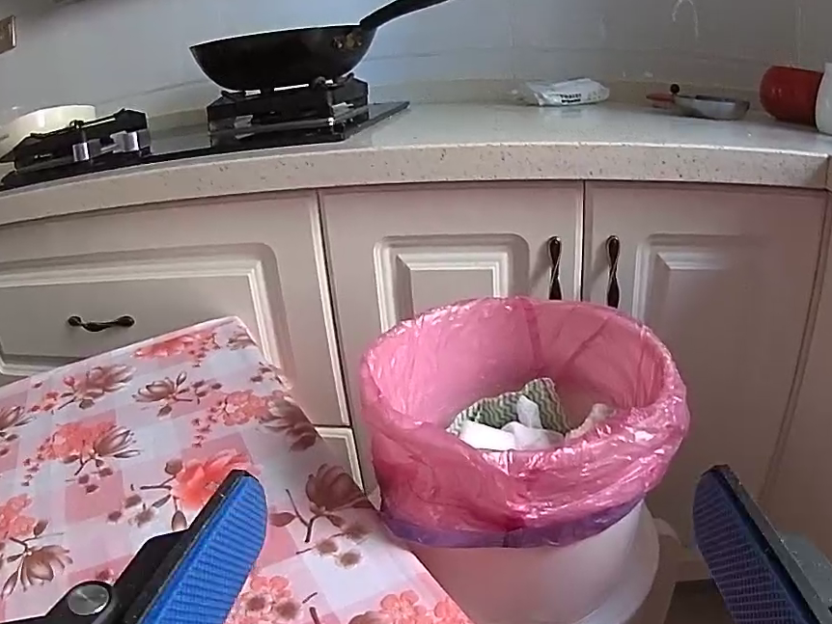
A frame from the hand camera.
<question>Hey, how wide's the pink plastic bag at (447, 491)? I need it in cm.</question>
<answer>21.1 cm</answer>
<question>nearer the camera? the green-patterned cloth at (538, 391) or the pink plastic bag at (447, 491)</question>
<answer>the pink plastic bag</answer>
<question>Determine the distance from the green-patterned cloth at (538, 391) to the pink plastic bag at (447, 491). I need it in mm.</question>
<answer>187 mm</answer>
